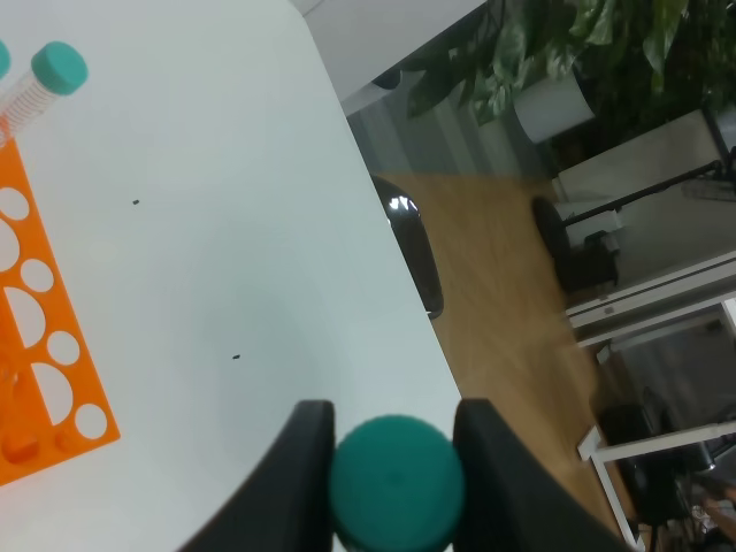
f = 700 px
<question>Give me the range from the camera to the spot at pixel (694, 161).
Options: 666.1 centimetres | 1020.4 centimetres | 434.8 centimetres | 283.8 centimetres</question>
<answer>434.8 centimetres</answer>
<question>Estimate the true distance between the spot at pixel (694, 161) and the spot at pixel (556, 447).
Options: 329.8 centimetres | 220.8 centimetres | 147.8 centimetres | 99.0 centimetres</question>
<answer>220.8 centimetres</answer>
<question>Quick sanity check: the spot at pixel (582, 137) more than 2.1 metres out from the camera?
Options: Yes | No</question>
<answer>Yes</answer>
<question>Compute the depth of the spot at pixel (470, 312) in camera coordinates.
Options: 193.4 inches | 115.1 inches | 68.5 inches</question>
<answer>115.1 inches</answer>
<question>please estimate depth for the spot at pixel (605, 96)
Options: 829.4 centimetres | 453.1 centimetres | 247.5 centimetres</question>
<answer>453.1 centimetres</answer>
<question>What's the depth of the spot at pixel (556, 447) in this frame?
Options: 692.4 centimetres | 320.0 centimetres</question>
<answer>320.0 centimetres</answer>
